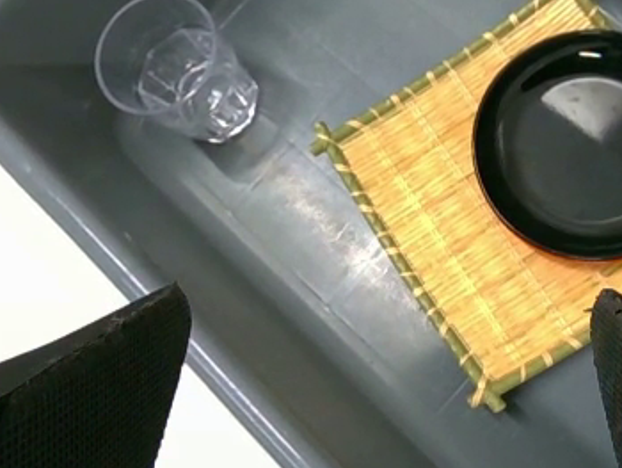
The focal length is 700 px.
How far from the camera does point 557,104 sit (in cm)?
44.2

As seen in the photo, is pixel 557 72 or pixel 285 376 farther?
pixel 557 72

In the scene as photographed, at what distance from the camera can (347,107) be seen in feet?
1.653

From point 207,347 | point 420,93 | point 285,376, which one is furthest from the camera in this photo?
point 420,93

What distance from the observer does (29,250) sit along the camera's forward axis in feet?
1.876

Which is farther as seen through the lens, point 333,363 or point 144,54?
point 144,54

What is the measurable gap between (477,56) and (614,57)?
0.094 m

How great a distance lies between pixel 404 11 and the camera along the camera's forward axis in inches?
19.74

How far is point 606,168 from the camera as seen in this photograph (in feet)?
1.400

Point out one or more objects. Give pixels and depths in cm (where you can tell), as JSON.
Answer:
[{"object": "small clear glass", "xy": [173, 68]}, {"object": "tan woven mat", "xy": [434, 217], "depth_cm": 46.8}, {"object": "round black plate", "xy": [596, 141], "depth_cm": 43.1}]

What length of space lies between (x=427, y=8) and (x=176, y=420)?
1.130 ft

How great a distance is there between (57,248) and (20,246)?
33 millimetres

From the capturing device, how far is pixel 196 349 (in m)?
0.358

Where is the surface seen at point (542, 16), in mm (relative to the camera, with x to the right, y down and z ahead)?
(160, -150, 461)

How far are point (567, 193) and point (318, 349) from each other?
0.194 m

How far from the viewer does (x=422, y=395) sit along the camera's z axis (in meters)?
0.455

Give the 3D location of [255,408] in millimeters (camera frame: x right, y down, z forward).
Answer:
(-26, 83, 344)

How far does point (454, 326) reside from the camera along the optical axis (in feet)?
1.479
